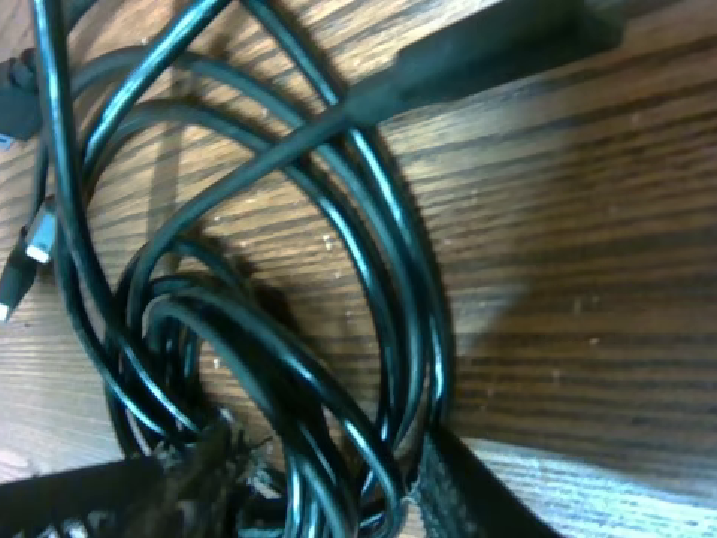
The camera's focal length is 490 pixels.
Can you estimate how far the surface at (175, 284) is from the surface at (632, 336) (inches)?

3.8 in

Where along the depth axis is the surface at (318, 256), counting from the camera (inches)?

4.0 in

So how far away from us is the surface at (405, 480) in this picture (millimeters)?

107 mm

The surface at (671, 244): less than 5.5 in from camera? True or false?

true

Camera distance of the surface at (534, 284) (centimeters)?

8.1 cm

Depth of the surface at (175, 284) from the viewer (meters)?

0.116 m

